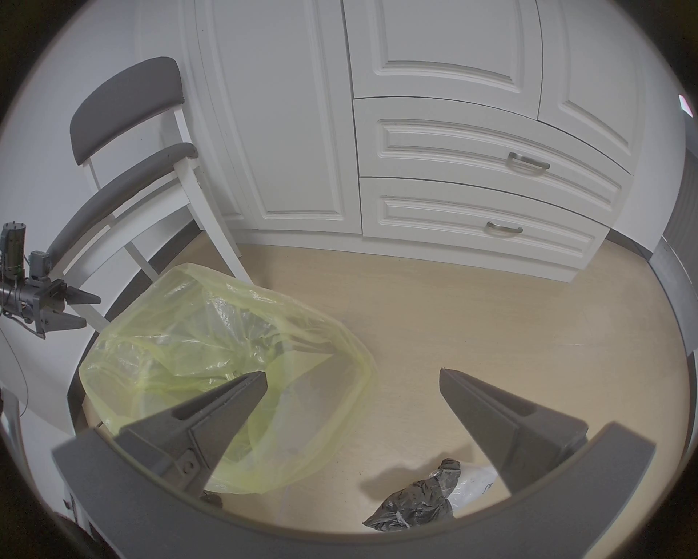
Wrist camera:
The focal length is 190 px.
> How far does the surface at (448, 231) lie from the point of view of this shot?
The camera is 47.3 centimeters from the surface at (448, 231).
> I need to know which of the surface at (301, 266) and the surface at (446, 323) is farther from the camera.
Farther: the surface at (301, 266)
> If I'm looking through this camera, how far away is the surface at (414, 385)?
Around 34.4 centimeters.
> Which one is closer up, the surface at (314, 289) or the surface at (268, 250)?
The nearer one is the surface at (314, 289).
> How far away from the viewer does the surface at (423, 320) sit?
44.4 centimeters.
